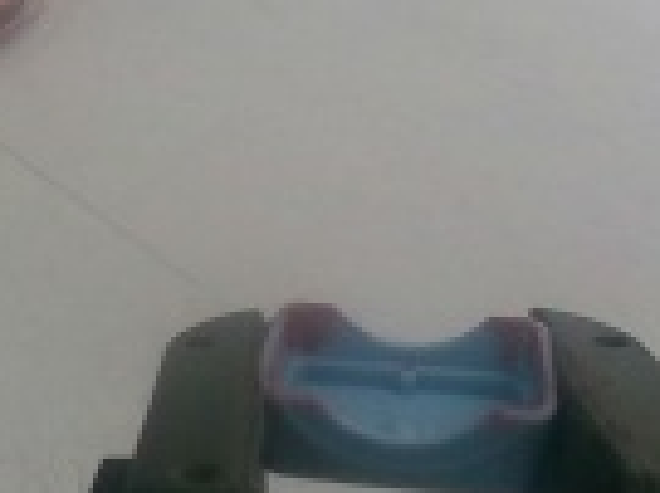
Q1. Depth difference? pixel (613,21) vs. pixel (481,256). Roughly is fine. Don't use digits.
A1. eight centimetres

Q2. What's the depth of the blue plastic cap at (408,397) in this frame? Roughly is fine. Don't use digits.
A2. eight centimetres

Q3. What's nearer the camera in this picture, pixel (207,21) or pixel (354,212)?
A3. pixel (354,212)

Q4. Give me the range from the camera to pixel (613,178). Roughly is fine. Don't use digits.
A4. twenty-five centimetres

